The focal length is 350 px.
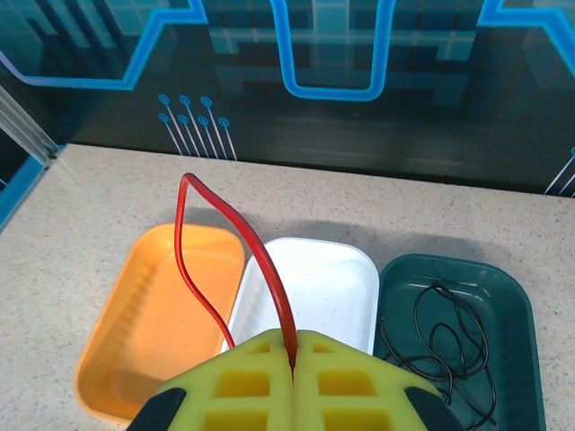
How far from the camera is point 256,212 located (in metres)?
0.566

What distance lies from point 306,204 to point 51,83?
1.542 ft

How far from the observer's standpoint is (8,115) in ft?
2.120

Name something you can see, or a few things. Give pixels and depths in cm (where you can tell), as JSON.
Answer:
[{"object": "red cable", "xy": [181, 224]}, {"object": "white tray", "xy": [332, 292], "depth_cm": 47.3}]

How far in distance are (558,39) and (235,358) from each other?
1.485ft

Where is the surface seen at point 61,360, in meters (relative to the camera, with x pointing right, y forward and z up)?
(-0.309, 0.474, -0.193)

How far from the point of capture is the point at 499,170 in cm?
51.3

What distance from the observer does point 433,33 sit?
37.8 cm

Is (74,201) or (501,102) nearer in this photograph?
(501,102)

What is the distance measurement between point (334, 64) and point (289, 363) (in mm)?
429

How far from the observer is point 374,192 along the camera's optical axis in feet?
1.836

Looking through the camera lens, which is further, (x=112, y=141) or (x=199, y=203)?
(x=112, y=141)

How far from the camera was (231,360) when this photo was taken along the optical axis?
74 mm

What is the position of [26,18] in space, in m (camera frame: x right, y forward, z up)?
(-0.363, 0.483, 0.278)

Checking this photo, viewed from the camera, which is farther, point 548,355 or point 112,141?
point 112,141

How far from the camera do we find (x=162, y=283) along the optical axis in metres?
0.512

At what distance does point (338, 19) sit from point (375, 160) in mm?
227

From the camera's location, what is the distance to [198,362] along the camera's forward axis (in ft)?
1.468
